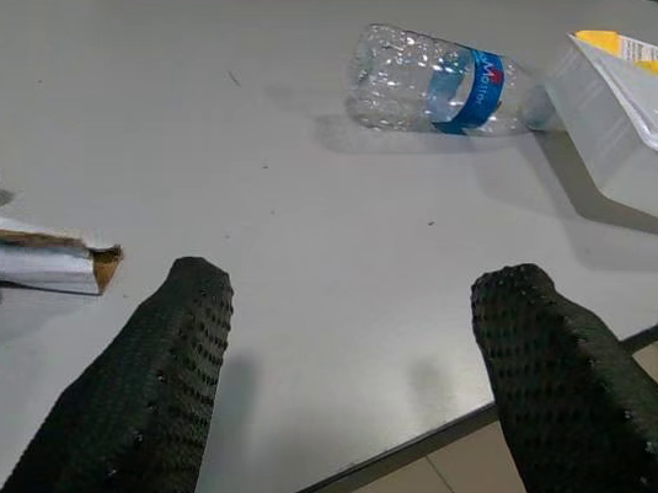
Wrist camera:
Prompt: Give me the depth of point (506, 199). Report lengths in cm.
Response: 27.1

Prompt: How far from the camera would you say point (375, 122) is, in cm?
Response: 31.7

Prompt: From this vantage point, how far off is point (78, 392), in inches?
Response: 2.5

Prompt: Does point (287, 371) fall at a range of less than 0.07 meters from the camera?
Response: no

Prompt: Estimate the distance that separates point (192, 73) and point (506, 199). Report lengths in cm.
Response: 22.5

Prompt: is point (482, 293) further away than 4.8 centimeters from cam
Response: yes

